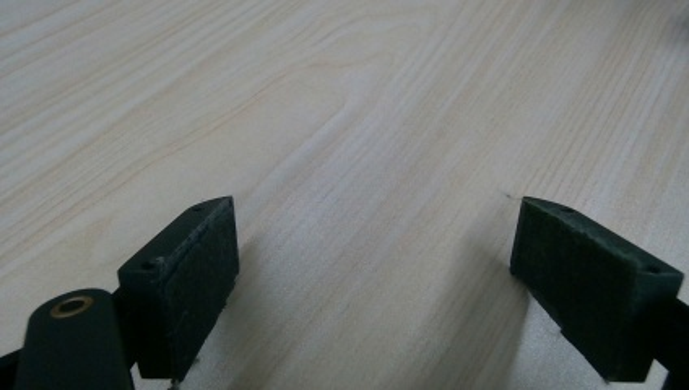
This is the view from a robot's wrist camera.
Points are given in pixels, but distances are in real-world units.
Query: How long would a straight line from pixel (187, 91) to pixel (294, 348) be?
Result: 10.3 cm
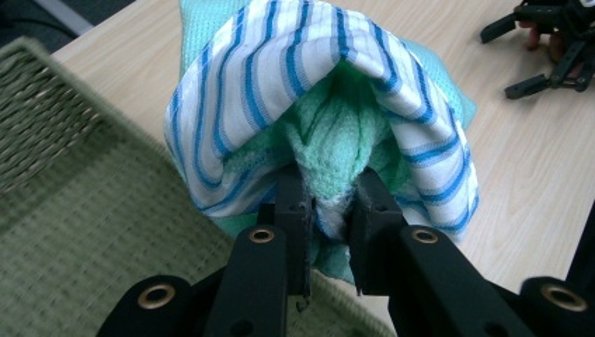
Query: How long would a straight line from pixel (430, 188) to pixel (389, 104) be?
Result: 3.0 cm
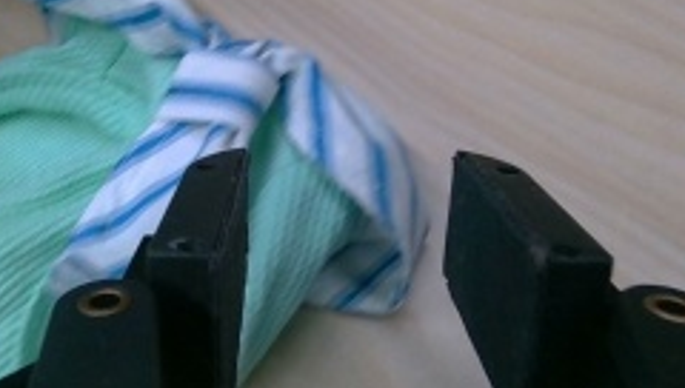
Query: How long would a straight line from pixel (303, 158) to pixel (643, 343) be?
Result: 8.9 cm
